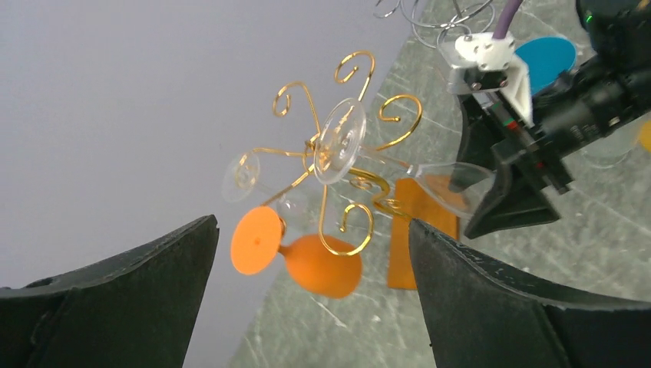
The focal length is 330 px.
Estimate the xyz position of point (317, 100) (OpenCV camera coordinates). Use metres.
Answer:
(-0.016, -0.187, 0.722)

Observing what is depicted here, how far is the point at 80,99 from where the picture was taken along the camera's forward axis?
1.491 ft

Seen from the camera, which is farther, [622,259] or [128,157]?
[128,157]

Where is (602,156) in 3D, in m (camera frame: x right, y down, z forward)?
(0.419, -0.045, 0.495)

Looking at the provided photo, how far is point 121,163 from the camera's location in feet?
1.68

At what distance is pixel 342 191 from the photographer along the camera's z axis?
2.516 feet

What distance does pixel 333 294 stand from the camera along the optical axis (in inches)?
17.26

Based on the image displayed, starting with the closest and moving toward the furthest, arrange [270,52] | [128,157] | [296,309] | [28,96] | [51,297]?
[51,297], [28,96], [128,157], [270,52], [296,309]

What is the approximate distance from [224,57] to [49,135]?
28.0cm

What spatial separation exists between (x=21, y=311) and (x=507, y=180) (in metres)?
0.27

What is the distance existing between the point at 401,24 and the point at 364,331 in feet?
2.36

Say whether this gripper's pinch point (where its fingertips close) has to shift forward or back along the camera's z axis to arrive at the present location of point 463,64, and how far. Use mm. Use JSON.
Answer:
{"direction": "forward", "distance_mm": 73}

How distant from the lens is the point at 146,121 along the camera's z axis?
517mm

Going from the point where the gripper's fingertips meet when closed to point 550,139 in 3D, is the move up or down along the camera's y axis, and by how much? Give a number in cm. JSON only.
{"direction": "up", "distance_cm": 5.3}

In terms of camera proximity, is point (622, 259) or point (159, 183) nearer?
point (622, 259)

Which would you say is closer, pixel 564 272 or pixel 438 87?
pixel 564 272

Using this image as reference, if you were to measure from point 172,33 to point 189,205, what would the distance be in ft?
0.95

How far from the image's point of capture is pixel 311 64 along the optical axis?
0.69 m

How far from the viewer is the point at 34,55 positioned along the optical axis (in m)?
0.41

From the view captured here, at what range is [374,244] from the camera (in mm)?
661

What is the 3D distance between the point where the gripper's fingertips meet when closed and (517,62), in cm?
18.2

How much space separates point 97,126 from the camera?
47.7 centimetres

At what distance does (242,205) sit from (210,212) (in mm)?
66

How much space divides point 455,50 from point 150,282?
0.23 metres

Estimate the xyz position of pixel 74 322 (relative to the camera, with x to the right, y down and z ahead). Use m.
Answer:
(-0.050, 0.027, 0.065)

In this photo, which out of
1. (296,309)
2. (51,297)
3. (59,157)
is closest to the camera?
(51,297)

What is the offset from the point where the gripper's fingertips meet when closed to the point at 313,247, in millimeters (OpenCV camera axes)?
(-8, 59, 266)
